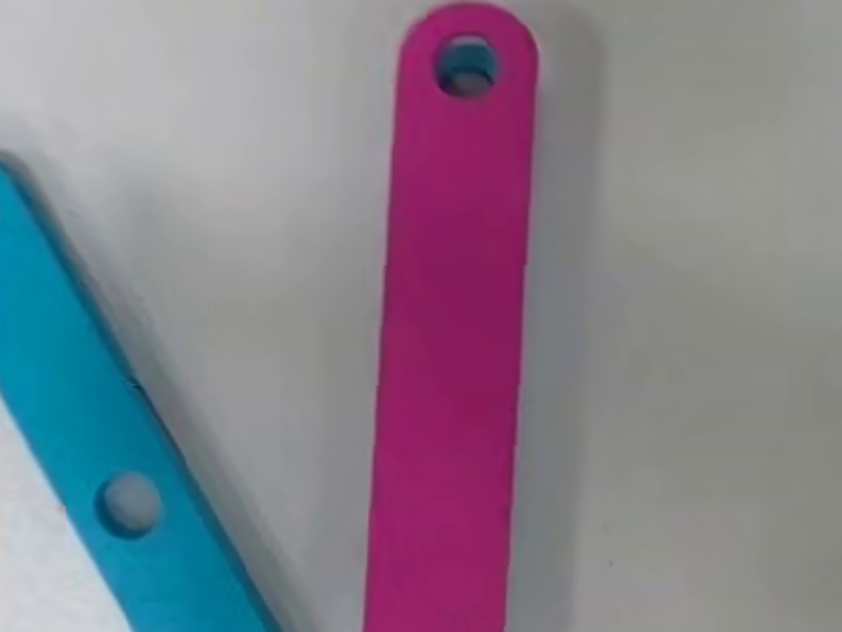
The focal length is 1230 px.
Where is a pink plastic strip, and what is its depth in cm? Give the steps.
Pixel: (461, 140)
Opposite edges: (374, 466), (511, 475)
Apparent size = sqrt((511 - 374)^2 + (475 - 466)^2) = 137 px
True size: about 1.9 cm
Distance from the camera = focal length * true size / apparent size = 1230 * 1.9 / 137 = 17.1 cm
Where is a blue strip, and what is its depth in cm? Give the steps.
Pixel: (10, 286)
Opposite edges: (82, 541), (192, 478)
Apparent size = sqrt((192 - 82)^2 + (541 - 478)^2) = 127 px
True size: about 1.9 cm
Distance from the camera = focal length * true size / apparent size = 1230 * 1.9 / 127 = 18.4 cm
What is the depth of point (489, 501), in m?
0.168
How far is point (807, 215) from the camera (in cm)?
17.7
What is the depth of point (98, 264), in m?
0.188
